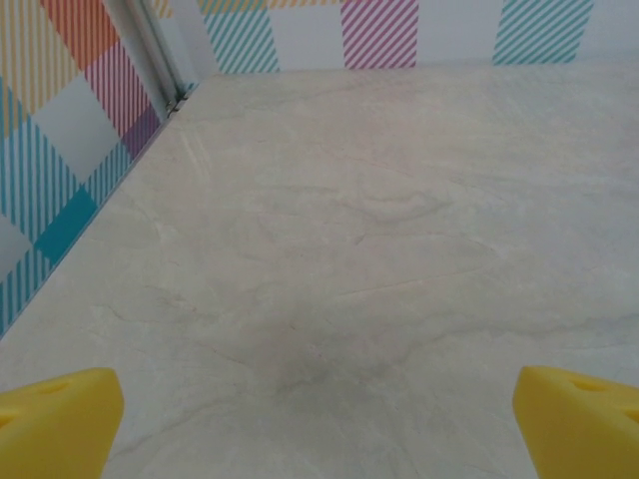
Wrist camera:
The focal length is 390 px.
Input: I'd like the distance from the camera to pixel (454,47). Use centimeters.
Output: 45.6
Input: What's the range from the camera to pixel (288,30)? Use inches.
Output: 18.9
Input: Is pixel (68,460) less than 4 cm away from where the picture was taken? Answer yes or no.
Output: No.
